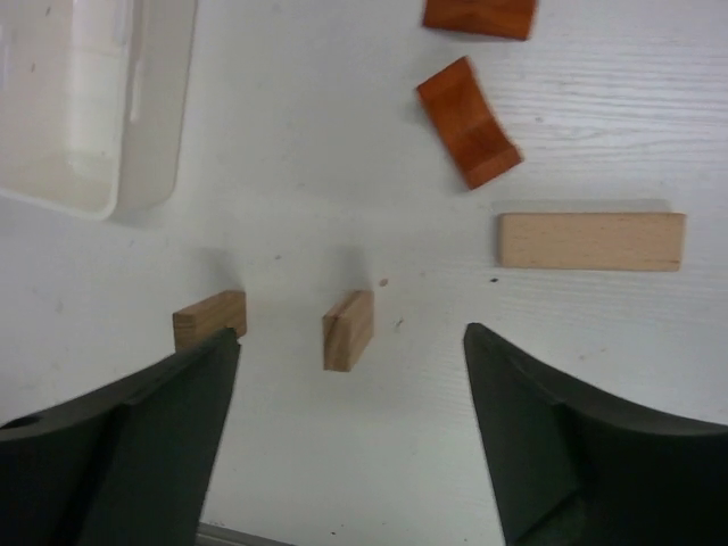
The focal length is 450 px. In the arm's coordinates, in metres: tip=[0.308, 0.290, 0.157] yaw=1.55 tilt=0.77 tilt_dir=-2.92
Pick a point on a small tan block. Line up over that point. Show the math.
Small tan block: at (349, 319)
Where the gripper would land: (407, 278)
Offset right in the picture ≈ -0.022 m
Offset up in the picture ≈ -0.013 m
Picture right, in the arm's axes = (cos(yaw), sin(yaw)) = (cos(1.55), sin(1.55)) = (0.021, 1.000)
Picture up, in the arm's axes = (-sin(yaw), cos(yaw)) = (-1.000, 0.021)
Move = offset right × picture right + offset up × picture up = -0.022 × (0.021, 1.000) + (-0.013) × (-1.000, 0.021) = (0.013, -0.022) m
New position = tip + move = (0.308, 0.290) + (0.013, -0.022) = (0.321, 0.268) m
Distance to move = √(0.013² + (-0.022)²) = 0.026 m
Lined up before the move (within 0.02 m)? 0.026 ≥ 0.02, so no
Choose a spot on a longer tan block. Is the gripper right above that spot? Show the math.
Longer tan block: at (633, 241)
Where the gripper would land: (407, 278)
Offset right in the picture ≈ 0.119 m
Offset up in the picture ≈ 0.023 m
Picture right, in the arm's axes = (cos(yaw), sin(yaw)) = (cos(1.55), sin(1.55)) = (0.021, 1.000)
Picture up, in the arm's axes = (-sin(yaw), cos(yaw)) = (-1.000, 0.021)
Move = offset right × picture right + offset up × picture up = 0.119 × (0.021, 1.000) + 0.023 × (-1.000, 0.021) = (-0.021, 0.119) m
New position = tip + move = (0.308, 0.290) + (-0.021, 0.119) = (0.287, 0.409) m
Distance to move = √((-0.021)² + 0.119²) = 0.121 m
Lined up (within 0.02 m)? 0.121 ≥ 0.02, so no
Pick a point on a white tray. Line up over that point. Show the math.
White tray: at (94, 68)
Where the gripper would land: (407, 278)
Offset right in the picture ≈ -0.203 m
Offset up in the picture ≈ 0.136 m
Picture right, in the arm's axes = (cos(yaw), sin(yaw)) = (cos(1.55), sin(1.55)) = (0.021, 1.000)
Picture up, in the arm's axes = (-sin(yaw), cos(yaw)) = (-1.000, 0.021)
Move = offset right × picture right + offset up × picture up = -0.203 × (0.021, 1.000) + 0.136 × (-1.000, 0.021) = (-0.140, -0.200) m
New position = tip + move = (0.308, 0.290) + (-0.140, -0.200) = (0.168, 0.090) m
Distance to move = √((-0.140)² + (-0.200)²) = 0.244 m
Lined up before the move (within 0.02 m)? 0.244 ≥ 0.02, so no
